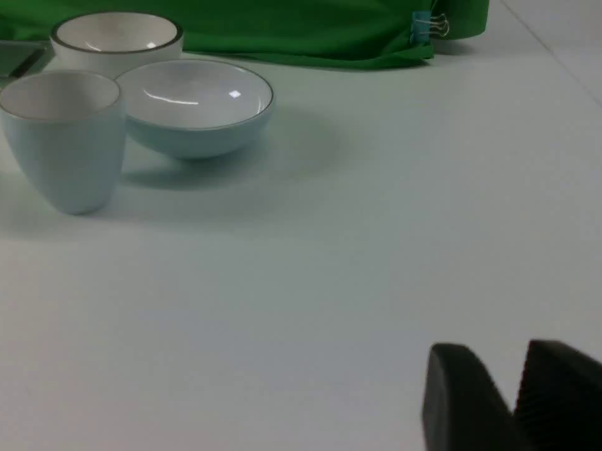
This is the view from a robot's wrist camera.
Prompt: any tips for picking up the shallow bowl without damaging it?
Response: grip it gently by the rim and keep it level so it doesn't slip or knock into the cup beside it.

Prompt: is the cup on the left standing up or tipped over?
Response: it's standing upright.

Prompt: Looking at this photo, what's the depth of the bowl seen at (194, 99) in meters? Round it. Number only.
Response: 0.51

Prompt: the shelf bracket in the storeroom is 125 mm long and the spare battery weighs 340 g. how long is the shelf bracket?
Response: 125 mm

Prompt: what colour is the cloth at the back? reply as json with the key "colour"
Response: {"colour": "green"}

